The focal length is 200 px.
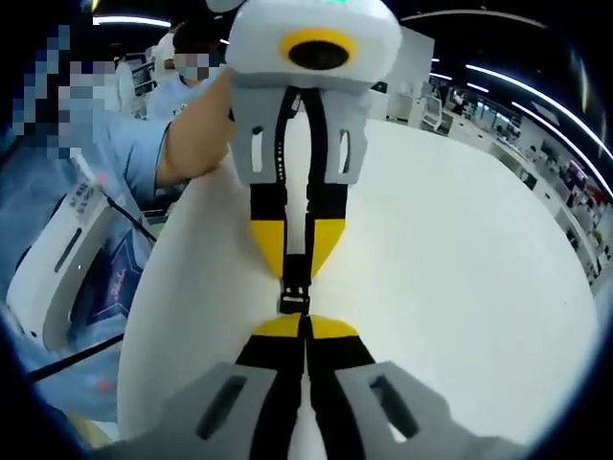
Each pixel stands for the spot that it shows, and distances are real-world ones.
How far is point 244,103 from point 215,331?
146mm

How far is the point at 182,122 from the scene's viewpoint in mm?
196

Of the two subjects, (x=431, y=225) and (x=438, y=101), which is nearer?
(x=431, y=225)

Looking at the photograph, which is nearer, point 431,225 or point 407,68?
point 431,225

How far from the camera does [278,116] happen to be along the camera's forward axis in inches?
3.80

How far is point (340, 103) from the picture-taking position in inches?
3.74

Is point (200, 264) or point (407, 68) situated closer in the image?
point (200, 264)

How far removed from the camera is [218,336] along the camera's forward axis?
0.382ft

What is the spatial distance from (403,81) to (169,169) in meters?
5.009

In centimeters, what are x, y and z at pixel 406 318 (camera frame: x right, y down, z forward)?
(7.8, 7.1, 13.4)

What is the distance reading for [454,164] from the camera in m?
0.391

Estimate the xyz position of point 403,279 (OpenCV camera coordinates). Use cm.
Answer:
(8.5, 4.5, 16.0)

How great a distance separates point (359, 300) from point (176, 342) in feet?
0.469

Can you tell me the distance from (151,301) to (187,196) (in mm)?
142

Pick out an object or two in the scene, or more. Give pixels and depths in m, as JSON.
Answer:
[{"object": "buckle", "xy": [294, 297], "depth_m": 0.141}]

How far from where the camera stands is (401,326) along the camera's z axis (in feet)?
0.425

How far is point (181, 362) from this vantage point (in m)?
0.097

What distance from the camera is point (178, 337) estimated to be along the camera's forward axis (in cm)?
10.9
